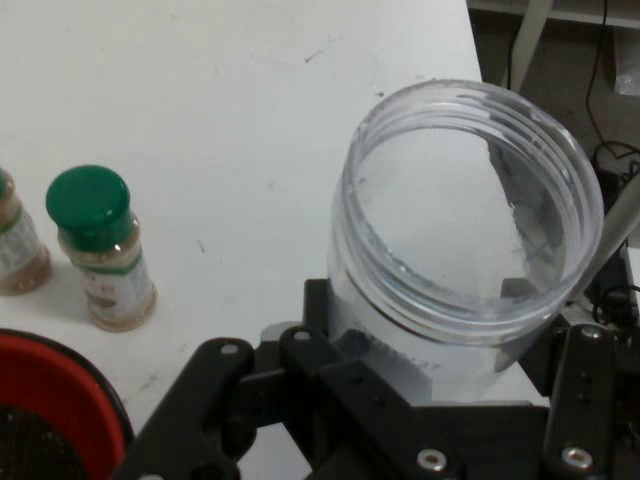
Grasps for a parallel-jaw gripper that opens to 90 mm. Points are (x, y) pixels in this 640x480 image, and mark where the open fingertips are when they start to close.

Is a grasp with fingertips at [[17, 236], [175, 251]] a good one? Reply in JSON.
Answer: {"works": true}

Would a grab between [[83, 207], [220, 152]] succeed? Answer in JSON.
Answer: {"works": false, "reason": "finger_hits_object"}

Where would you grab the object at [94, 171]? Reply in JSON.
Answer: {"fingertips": [[37, 252], [158, 215]]}

